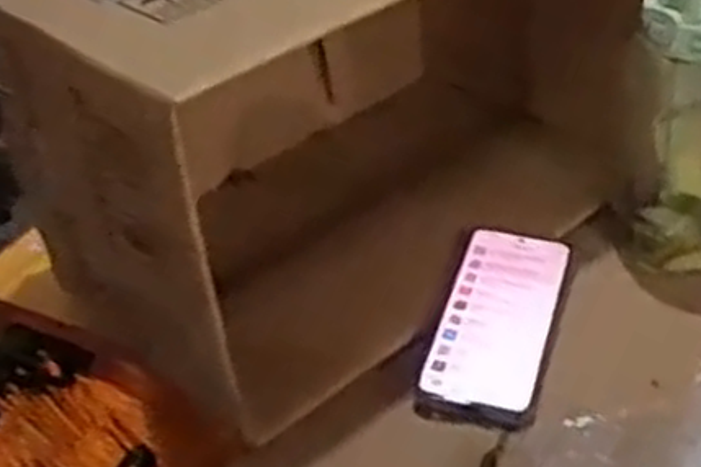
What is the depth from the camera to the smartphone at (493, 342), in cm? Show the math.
Edge pixels: (519, 234), (468, 423)
Real size across the line of sight ≈ 13.6 cm
Size in pixels = √((519 − 468)² + (423 − 234)²) = 196 px
Focal length ≈ 1120 px
Depth = focal length × real size ÷ size in pixels = 1120 × 13.6 ÷ 196 = 77.7 cm
